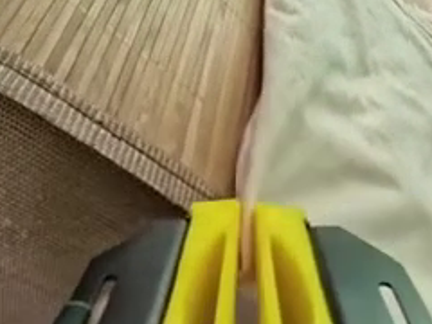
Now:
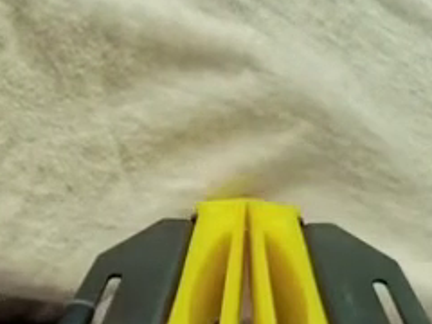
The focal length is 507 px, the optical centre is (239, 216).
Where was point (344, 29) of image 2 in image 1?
[429, 163]
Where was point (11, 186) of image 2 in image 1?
hidden
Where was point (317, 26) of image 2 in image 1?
[417, 159]
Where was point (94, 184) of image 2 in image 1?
hidden
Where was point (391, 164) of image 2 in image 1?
out of view
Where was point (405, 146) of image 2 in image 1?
out of view
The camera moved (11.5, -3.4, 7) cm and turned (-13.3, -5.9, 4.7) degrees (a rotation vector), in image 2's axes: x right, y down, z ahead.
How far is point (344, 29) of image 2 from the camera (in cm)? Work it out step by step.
Same point in image 1: (429, 163)
Lens distortion: too large to triangulate
Depth by eye ≈ 25.9 cm
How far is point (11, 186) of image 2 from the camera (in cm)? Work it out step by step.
Same point in image 1: hidden, so can't triangulate
Depth by eye ≈ 13.6 cm
